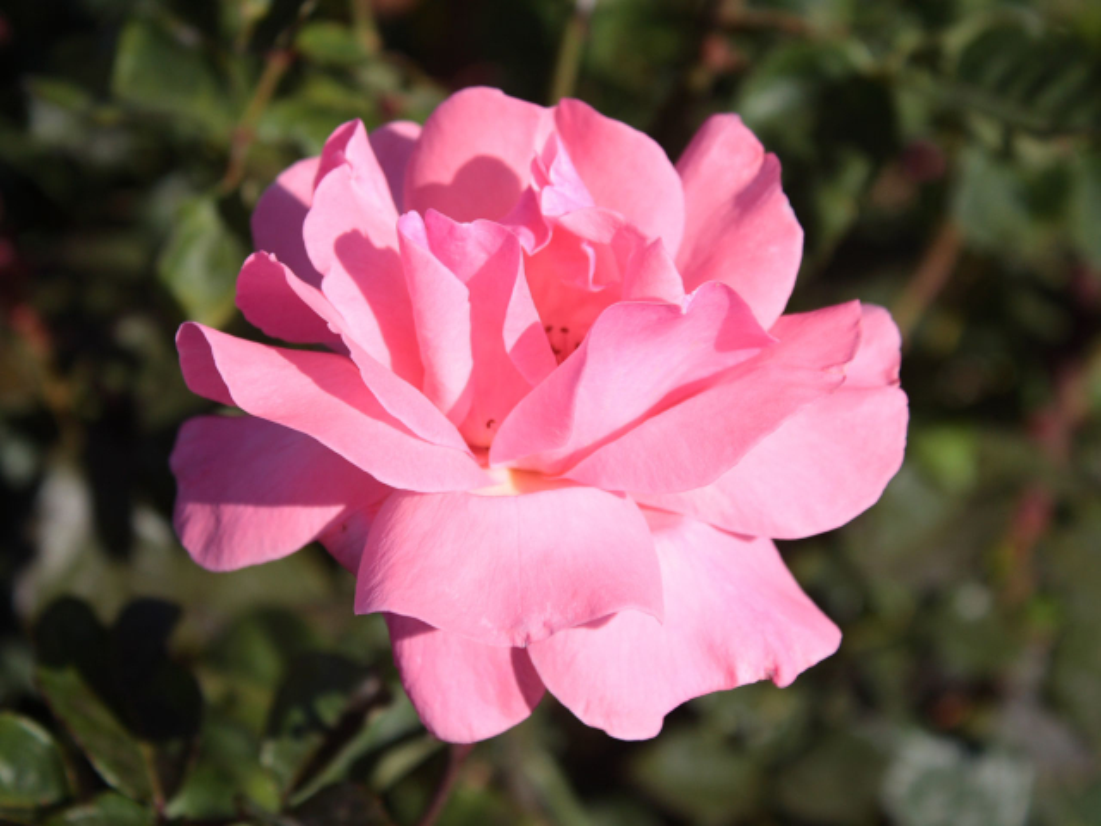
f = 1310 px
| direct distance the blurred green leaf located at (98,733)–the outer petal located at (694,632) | 9.0 cm |
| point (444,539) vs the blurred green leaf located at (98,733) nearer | Point (444,539) |
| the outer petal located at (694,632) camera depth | 17.0 cm |
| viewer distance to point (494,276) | 16.8 cm |
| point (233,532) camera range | 16.9 cm |
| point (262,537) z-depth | 16.8 cm |
